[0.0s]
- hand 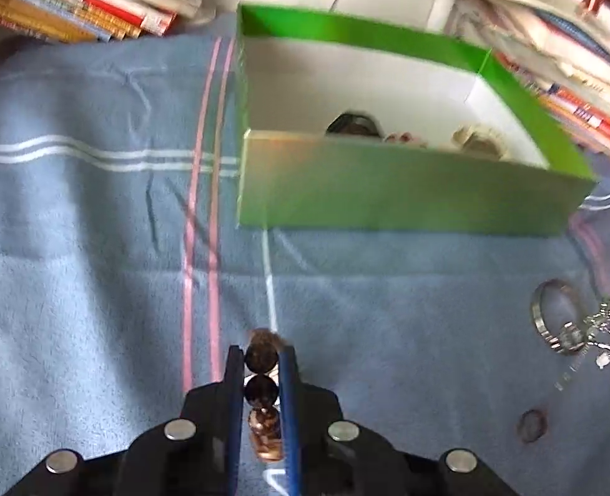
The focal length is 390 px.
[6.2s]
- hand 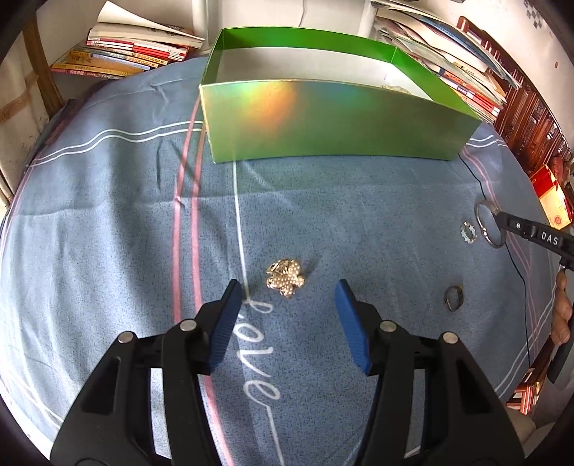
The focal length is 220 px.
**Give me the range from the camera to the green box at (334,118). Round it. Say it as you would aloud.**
Fifteen centimetres.

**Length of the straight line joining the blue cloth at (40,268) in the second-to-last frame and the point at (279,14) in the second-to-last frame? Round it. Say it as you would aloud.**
Twenty-nine centimetres.

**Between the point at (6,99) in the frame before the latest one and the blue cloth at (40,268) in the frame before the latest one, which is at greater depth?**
The point at (6,99) in the frame before the latest one.

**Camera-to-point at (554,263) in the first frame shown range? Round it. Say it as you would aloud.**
Twenty-eight centimetres.

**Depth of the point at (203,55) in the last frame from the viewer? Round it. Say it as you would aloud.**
Thirty-one centimetres.

